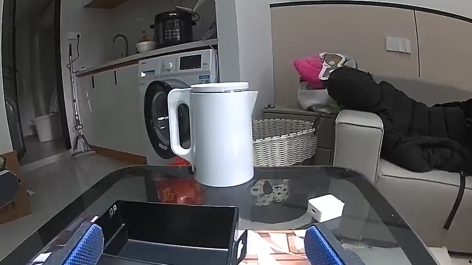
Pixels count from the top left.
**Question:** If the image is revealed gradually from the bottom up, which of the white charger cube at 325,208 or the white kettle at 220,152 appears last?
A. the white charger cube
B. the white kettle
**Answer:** B

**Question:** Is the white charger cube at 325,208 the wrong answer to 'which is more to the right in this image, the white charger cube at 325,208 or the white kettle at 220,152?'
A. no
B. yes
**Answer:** A

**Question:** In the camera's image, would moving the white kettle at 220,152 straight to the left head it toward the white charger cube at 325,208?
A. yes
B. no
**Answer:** B

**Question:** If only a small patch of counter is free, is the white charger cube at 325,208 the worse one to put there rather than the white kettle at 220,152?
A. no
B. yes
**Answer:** A

